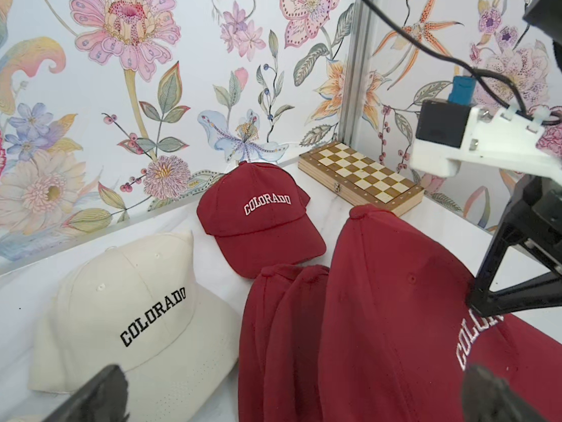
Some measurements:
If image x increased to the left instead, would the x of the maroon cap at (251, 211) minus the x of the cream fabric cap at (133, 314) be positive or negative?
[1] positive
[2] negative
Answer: 2
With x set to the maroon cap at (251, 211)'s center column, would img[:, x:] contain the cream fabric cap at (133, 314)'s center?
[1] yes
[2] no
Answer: 2
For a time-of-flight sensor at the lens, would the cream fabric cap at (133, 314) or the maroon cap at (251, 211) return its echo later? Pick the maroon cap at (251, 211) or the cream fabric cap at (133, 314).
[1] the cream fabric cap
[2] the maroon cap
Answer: 2
